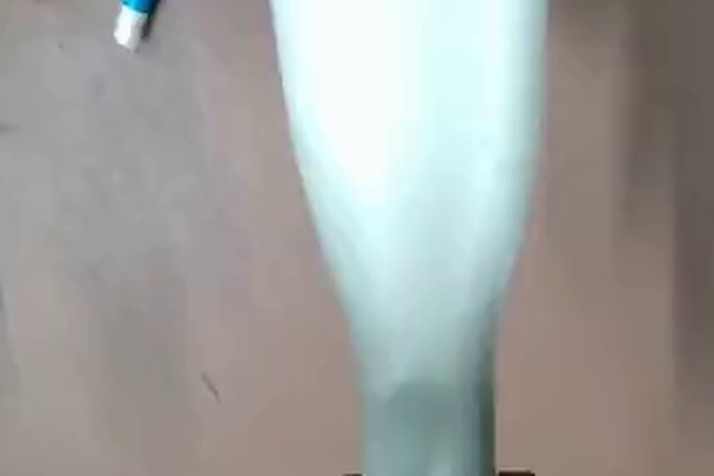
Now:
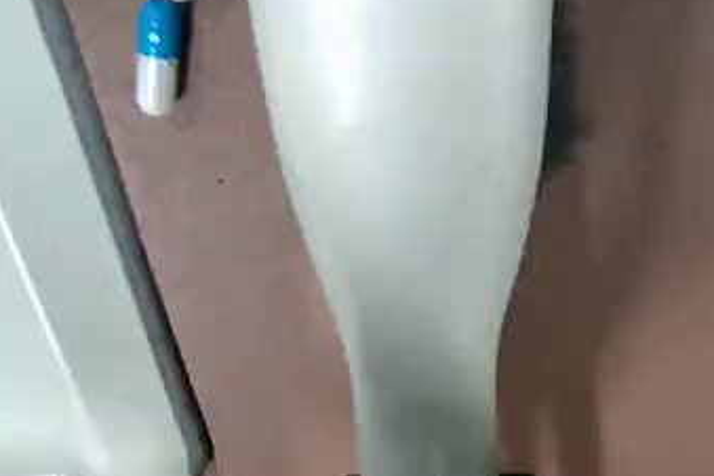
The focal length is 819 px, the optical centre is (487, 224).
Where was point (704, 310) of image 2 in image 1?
hidden
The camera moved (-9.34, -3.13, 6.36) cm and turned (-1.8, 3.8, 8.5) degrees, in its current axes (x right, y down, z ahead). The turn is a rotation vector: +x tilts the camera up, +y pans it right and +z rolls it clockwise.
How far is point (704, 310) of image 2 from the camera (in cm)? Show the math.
Same point in image 1: hidden, so can't triangulate
Depth ≈ 18.6 cm
